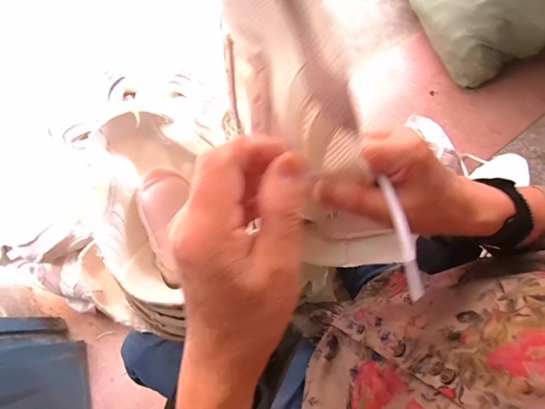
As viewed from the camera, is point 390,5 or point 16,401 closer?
point 16,401

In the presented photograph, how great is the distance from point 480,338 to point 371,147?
15.3cm

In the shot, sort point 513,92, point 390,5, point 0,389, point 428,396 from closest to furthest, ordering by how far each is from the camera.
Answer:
point 428,396 < point 0,389 < point 513,92 < point 390,5

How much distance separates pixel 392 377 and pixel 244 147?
25.2 centimetres

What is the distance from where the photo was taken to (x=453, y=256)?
0.963ft

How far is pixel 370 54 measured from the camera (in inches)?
48.12

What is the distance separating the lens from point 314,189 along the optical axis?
226mm

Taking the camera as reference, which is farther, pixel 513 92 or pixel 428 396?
pixel 513 92

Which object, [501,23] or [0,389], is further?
[501,23]

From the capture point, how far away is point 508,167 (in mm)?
963

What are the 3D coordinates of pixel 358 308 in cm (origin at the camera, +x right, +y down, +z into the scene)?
(10.7, 12.9, 41.8)

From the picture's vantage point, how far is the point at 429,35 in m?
1.147

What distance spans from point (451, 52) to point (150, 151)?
1.100 meters

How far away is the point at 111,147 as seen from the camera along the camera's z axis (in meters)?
0.370

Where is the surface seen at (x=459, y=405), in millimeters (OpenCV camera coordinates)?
(119, 129, 209)

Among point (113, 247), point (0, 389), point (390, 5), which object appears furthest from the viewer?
point (390, 5)

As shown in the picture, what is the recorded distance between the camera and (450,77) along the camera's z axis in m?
1.128

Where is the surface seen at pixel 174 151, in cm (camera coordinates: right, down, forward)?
(-10.8, -6.0, 40.1)

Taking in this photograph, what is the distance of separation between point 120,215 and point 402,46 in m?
1.211

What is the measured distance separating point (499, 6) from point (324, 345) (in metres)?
1.075

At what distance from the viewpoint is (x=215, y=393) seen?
164mm

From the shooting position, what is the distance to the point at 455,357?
0.236 metres

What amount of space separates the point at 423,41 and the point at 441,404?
1.318m
